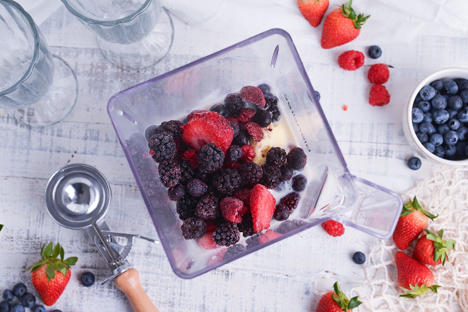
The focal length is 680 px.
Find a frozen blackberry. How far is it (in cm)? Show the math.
Position in the image: (162, 147)
Endpoints: (162, 132), (162, 161)
Size in pixels = 161 − 132 = 29 px
Real size ≈ 2.2 cm
Depth = focal length × real size ÷ size in pixels = 680 × 2.2 ÷ 29 = 51.6 cm
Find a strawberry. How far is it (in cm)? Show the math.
Position in the image: (51, 272)
Endpoints: (46, 305), (57, 243)
Size in pixels = √((57 − 46)² + (305 − 243)²) = 63 px
Real size ≈ 5.7 cm
Depth = focal length × real size ÷ size in pixels = 680 × 5.7 ÷ 63 = 61.5 cm
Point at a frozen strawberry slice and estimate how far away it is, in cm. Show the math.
Position in the image: (207, 130)
Endpoints: (180, 127), (233, 133)
Size in pixels = √((233 − 180)² + (133 − 127)²) = 53 px
Real size ≈ 4.3 cm
Depth = focal length × real size ÷ size in pixels = 680 × 4.3 ÷ 53 = 55.2 cm
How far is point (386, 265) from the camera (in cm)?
64.4
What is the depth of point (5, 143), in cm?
63.9
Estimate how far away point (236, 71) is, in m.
0.593
